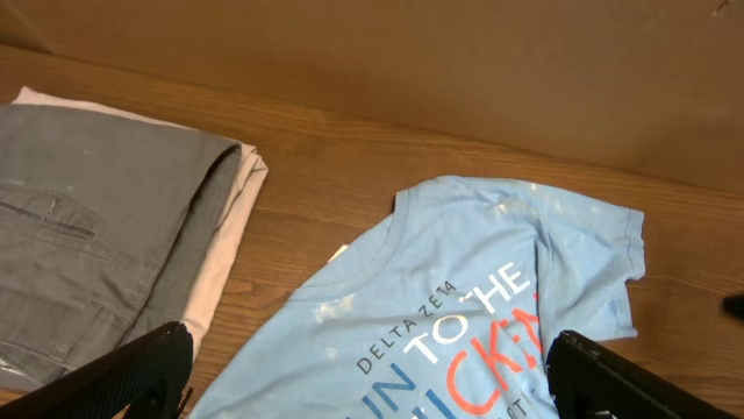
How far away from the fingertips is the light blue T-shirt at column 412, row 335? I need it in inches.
around 12.6 in
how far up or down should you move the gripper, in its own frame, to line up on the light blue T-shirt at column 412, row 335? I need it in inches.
8.7 in down
